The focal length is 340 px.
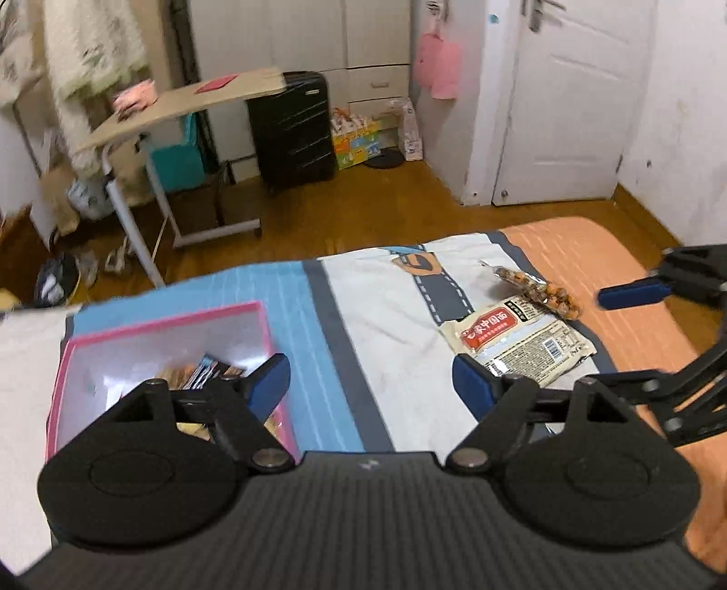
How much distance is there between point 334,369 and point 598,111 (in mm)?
1567

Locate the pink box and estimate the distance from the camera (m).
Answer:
(161, 348), 0.361 m

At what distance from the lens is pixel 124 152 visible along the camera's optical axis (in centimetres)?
105.3

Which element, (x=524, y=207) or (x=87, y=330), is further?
(x=524, y=207)

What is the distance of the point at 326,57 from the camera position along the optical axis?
1.34 meters

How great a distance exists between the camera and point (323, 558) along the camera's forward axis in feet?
0.12

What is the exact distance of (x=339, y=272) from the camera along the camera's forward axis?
534mm

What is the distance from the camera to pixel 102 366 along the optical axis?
1.144ft

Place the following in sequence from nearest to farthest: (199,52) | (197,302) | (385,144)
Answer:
(197,302)
(199,52)
(385,144)

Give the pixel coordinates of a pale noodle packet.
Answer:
(518,337)

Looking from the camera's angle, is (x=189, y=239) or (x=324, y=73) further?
(x=324, y=73)

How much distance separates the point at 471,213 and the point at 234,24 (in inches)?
53.38

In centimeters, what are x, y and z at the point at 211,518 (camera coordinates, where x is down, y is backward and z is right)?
(3.9, -4.1, -2.5)

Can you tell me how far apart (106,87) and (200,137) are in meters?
0.56

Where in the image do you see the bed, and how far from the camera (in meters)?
(391, 326), 0.461 meters

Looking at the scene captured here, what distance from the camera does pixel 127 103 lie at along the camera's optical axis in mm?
696

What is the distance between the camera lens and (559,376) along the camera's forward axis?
370mm

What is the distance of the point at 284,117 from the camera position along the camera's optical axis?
1.30m

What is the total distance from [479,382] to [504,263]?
0.47 meters

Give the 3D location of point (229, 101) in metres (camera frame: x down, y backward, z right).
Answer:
(-0.427, -0.679, -0.328)
